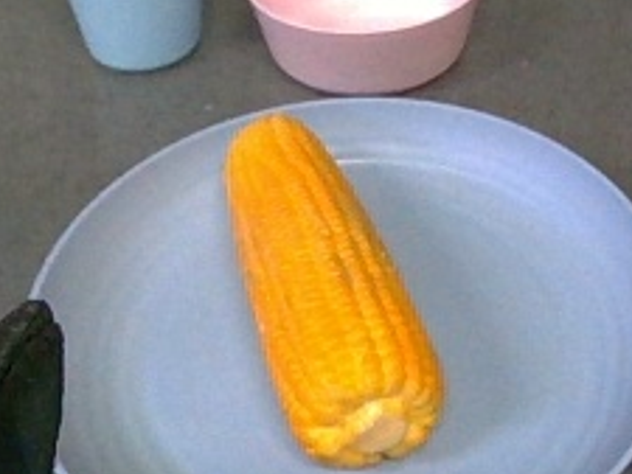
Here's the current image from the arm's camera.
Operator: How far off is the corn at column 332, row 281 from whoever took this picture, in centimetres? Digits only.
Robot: 36.5
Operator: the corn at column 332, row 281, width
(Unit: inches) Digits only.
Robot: 2.0
